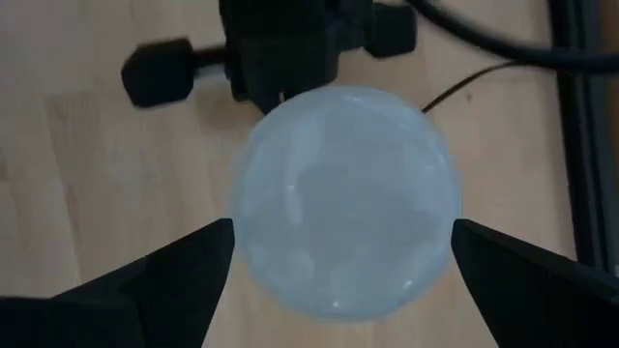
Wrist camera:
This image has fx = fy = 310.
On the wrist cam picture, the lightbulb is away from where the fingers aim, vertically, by 0.1 cm up.
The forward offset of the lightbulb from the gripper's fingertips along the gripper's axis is 2.9 cm.
